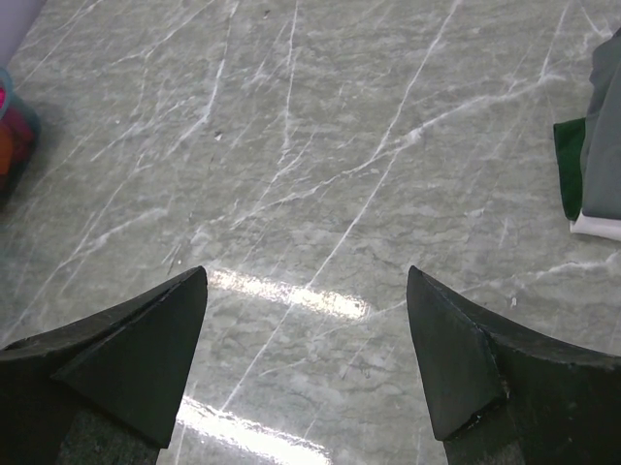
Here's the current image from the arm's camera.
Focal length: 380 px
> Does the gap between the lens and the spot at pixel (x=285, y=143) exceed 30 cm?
Yes
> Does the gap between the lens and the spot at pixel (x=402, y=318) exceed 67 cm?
No
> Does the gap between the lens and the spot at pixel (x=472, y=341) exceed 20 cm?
No
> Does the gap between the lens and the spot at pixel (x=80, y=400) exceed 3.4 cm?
Yes
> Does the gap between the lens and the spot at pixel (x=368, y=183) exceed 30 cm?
Yes
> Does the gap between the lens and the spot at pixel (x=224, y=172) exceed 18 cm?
Yes
